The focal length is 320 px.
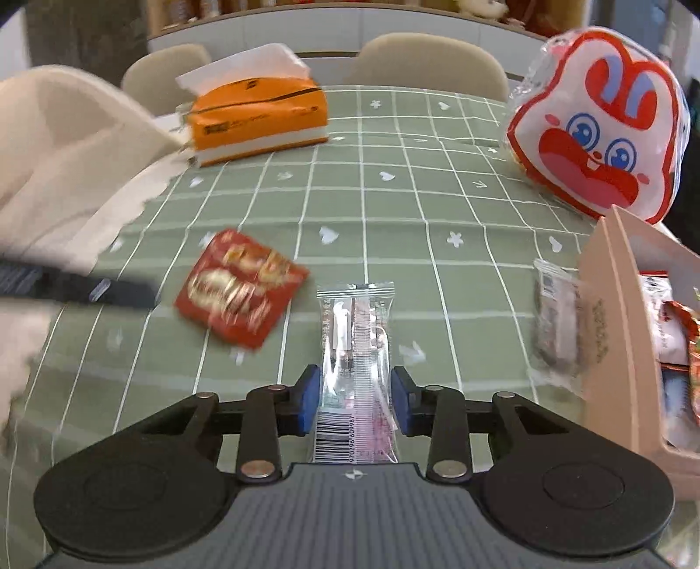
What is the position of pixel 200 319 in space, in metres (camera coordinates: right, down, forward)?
(-0.094, 0.015, 0.185)

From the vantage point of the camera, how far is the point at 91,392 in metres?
0.15

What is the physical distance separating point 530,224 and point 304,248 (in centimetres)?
20.5

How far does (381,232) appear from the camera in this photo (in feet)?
0.82

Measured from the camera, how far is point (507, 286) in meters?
0.22

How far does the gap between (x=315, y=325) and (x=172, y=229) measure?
0.545 ft

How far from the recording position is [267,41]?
0.87 meters

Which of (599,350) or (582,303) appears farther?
(582,303)

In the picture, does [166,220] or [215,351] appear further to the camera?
[166,220]

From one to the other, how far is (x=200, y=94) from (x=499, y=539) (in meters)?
0.41

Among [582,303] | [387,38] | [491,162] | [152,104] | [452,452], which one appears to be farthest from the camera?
[152,104]

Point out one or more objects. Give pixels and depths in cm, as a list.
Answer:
- green tablecloth (393,210): 26.9 cm
- pink box (612,315): 15.6 cm

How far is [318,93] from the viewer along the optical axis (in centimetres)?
30.7

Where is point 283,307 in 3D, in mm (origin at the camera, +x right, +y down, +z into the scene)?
(-42, 7, 194)

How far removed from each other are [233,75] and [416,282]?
0.30 metres

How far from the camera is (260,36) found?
85.4cm

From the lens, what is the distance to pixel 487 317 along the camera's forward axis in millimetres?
200

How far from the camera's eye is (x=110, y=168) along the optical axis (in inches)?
12.68
